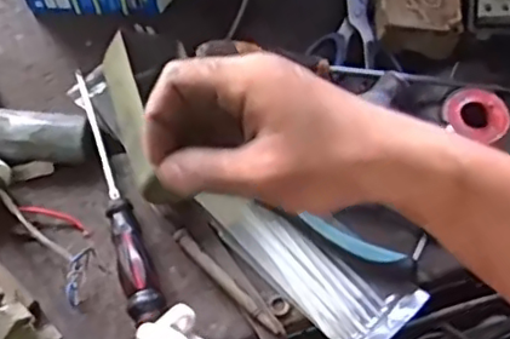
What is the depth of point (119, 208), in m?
0.563
